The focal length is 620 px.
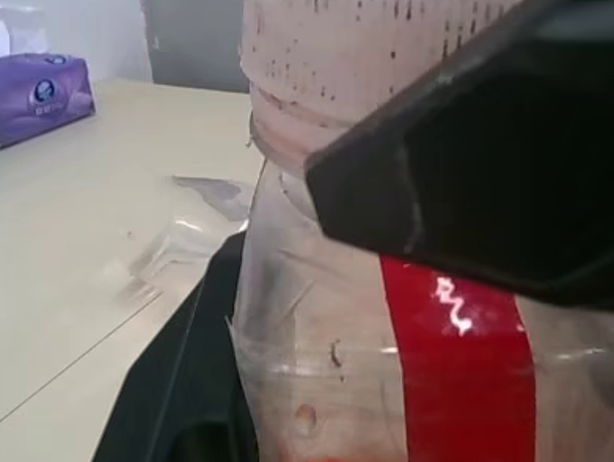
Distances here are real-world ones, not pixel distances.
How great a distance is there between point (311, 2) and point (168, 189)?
433 mm

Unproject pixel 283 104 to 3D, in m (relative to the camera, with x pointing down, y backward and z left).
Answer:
(-0.013, -0.061, 0.002)

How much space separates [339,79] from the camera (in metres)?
0.056

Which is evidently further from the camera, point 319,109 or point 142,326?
point 142,326

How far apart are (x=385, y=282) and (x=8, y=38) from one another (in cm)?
66.4

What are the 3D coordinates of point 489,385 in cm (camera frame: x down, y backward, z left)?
(1.4, -5.7, -1.7)

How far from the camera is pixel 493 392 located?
0.057 meters

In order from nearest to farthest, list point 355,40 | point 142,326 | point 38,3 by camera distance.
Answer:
point 355,40
point 142,326
point 38,3

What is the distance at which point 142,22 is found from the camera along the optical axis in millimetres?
831

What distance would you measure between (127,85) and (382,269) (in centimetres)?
77.2

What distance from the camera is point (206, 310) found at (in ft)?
0.236

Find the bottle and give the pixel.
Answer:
(435, 319)

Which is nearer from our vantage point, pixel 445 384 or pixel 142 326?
pixel 445 384

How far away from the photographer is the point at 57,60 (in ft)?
2.057

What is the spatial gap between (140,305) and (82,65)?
39.6cm

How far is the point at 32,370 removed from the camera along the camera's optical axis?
304 mm

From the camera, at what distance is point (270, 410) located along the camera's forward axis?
0.063 meters

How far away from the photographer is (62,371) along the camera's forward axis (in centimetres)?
30.2
